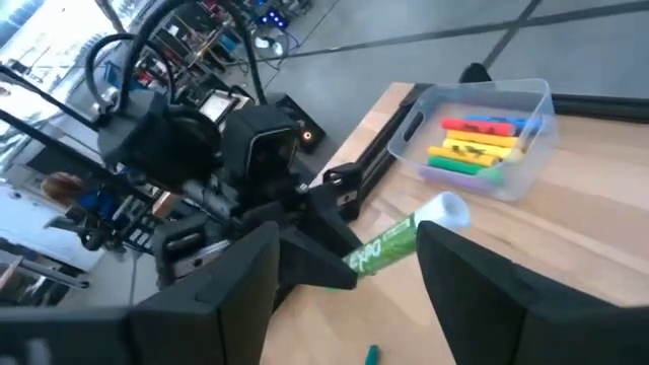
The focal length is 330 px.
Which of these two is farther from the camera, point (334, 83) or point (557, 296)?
point (334, 83)

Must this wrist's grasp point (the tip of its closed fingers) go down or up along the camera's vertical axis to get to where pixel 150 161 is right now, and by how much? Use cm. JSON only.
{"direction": "up", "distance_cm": 3.4}

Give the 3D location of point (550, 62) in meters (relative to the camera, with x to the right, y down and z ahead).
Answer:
(0.984, -0.521, 1.422)

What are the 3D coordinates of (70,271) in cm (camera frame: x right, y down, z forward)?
(-303.6, 106.9, 388.5)

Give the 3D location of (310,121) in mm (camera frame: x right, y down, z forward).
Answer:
(-96, -415, 2259)

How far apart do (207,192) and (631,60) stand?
1.584 m

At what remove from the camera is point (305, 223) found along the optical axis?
253 mm

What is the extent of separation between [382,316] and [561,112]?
1.198 feet

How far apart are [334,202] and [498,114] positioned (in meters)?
0.381

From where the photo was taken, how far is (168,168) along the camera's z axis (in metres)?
0.263

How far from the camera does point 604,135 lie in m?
0.386

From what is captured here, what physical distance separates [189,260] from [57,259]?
4815 millimetres

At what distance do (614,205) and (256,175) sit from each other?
0.366 metres

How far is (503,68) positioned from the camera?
1.589 meters

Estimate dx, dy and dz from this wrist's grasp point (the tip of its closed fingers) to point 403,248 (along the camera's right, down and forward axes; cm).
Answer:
(2.8, 1.4, 5.2)

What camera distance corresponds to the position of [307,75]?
10.771 feet

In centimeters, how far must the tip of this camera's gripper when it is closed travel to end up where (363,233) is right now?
46.0

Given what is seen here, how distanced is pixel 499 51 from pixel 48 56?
4.125 meters

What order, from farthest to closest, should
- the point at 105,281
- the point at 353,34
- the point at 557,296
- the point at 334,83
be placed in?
the point at 105,281 → the point at 353,34 → the point at 334,83 → the point at 557,296

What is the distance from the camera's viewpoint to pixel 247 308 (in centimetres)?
6.8

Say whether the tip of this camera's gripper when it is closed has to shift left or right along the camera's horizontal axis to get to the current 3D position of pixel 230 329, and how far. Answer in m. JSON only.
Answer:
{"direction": "left", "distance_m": 0.027}

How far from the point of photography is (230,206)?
231 millimetres

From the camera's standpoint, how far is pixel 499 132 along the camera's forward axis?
46.1 centimetres

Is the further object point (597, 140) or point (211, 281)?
point (597, 140)

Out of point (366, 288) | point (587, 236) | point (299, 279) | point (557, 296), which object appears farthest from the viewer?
point (366, 288)

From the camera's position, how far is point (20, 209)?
3634 mm

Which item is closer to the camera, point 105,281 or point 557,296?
point 557,296
